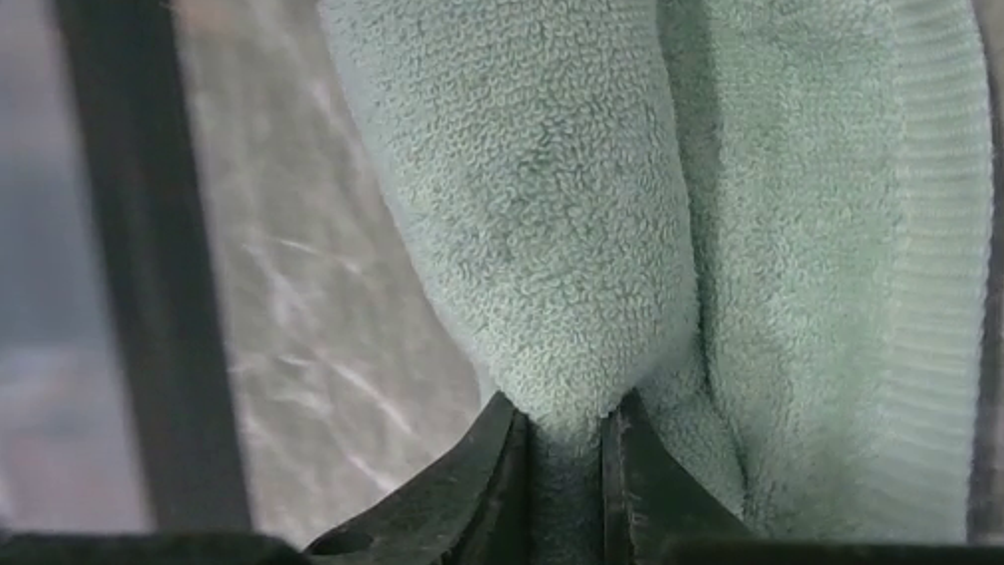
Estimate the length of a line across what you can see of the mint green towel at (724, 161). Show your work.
Actual span ≈ 9.2 cm
Edge pixels: (410, 250), (984, 89)
Span in the image = √((984 − 410)² + (250 − 89)²) = 596 px
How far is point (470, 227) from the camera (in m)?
0.123
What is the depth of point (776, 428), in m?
0.142
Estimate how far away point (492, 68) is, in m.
0.119
